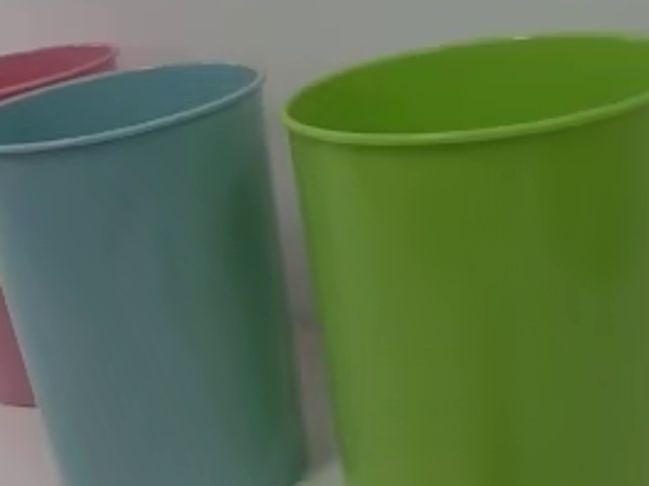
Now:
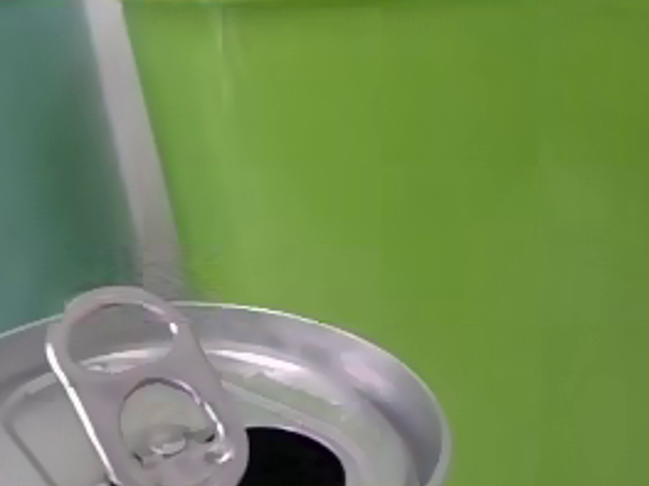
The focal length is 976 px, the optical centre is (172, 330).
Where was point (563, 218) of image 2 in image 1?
[514, 267]
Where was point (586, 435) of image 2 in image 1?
[531, 389]
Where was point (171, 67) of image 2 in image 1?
[315, 171]
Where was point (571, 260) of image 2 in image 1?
[519, 290]
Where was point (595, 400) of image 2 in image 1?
[536, 369]
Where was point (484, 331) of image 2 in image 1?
[473, 325]
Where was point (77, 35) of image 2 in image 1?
[261, 129]
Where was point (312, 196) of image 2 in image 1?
[384, 246]
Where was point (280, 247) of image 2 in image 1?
[366, 272]
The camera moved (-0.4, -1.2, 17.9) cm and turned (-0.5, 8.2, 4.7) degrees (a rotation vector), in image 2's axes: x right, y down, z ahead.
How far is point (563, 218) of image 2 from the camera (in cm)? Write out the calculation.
Same point in image 1: (514, 267)
Lens distortion: small
With the camera's turn undone = (514, 267) rotated by (0.5, -8.2, -4.7) degrees = (358, 240)
Parallax in x = 358 − 563 = -205 px
Pixels from centre = 358 − 172 = 186 px
Depth = (focal length × move right − pixels from centre × move ahead) / parallax = (976 × (-0.4) − 186 × 17.9) / (-205) = (-390.4 − 3329.4) / (-205) = -3719.8 / (-205) = 18.1 cm
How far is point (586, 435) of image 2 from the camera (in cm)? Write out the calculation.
Same point in image 1: (531, 389)
Lens distortion: small
With the camera's turn undone = (531, 389) rotated by (0.5, -8.2, -4.7) degrees = (382, 355)
Parallax in x = 382 − 586 = -204 px
Pixels from centre = 382 − 172 = 210 px
Depth = (focal length × move right − pixels from centre × move ahead) / parallax = (976 × (-0.4) − 210 × 17.9) / (-204) = (-390.4 − 3759) / (-204) = -4149.4 / (-204) = 20.3 cm
